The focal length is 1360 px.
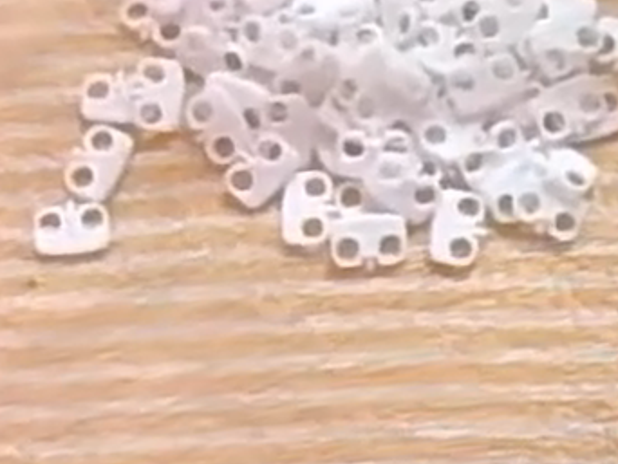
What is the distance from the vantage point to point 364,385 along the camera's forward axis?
32.2cm

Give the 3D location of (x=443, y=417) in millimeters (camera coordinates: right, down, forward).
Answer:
(32, 44, 321)

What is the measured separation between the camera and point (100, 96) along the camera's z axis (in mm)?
338

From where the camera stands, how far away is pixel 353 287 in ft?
1.075

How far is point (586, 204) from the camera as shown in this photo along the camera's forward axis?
32.6cm

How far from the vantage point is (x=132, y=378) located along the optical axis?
1.079 feet

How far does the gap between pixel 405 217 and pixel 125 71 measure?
79mm

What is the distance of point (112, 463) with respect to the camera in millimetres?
325

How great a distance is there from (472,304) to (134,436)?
8.6 cm

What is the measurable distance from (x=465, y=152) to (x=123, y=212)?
84 mm

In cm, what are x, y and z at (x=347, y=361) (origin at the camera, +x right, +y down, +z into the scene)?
(0.9, 3.1, 32.3)

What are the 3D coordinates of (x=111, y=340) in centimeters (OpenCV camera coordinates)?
(-4.7, 2.6, 33.1)

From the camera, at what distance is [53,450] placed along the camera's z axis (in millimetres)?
326

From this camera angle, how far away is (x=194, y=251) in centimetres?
33.2

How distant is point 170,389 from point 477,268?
0.079 metres

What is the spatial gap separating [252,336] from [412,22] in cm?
8.6

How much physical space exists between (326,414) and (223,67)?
0.289ft

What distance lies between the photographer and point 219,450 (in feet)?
1.061
